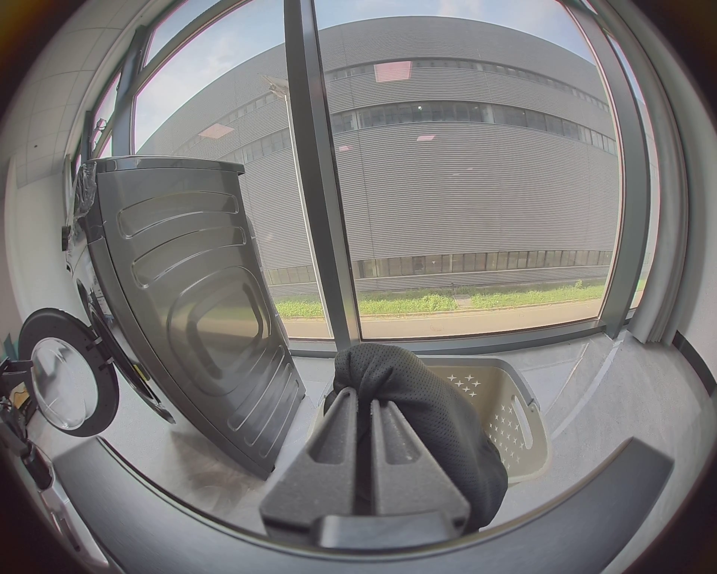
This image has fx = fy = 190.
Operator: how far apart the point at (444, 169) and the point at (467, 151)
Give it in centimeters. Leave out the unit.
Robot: 11.2
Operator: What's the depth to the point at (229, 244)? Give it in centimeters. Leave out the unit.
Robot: 41.7
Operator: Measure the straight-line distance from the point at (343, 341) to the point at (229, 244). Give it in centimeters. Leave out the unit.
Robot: 51.8
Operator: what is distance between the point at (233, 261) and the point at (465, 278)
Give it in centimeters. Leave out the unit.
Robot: 81.6
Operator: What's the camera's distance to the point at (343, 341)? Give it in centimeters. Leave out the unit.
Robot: 73.9
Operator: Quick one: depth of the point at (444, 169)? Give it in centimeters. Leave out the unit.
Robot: 59.5
